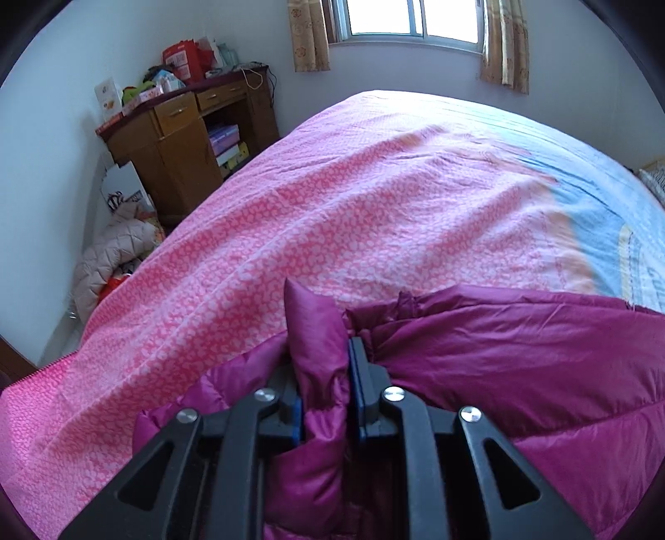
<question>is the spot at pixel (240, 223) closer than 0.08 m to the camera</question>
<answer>no</answer>
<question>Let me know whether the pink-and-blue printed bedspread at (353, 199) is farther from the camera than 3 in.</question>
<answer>yes</answer>
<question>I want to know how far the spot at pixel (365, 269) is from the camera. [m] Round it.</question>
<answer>around 0.15 m</answer>
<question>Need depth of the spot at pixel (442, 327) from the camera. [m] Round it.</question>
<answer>around 0.11 m</answer>
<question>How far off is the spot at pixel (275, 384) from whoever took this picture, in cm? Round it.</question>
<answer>around 8 cm</answer>
